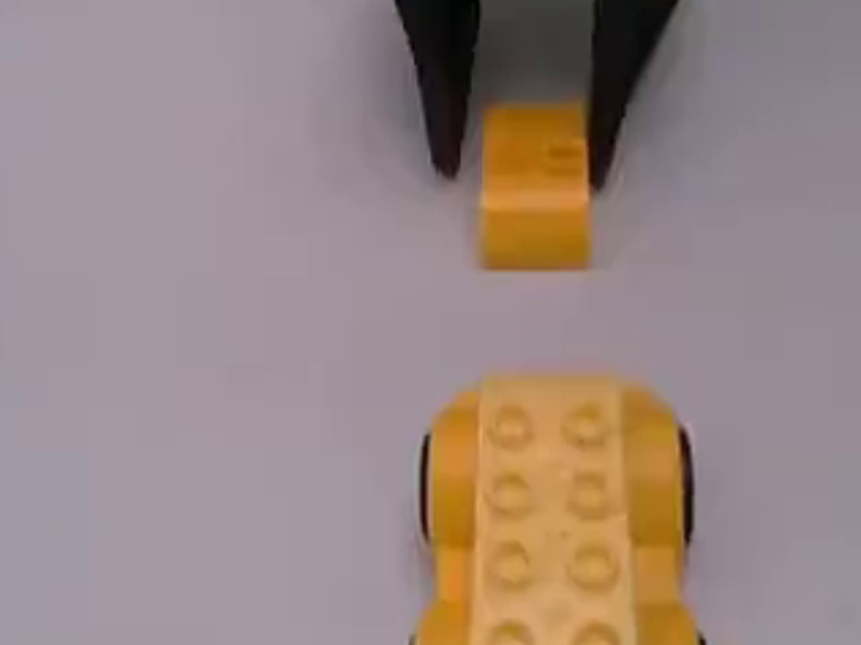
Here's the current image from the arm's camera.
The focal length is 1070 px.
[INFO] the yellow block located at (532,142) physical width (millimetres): 30
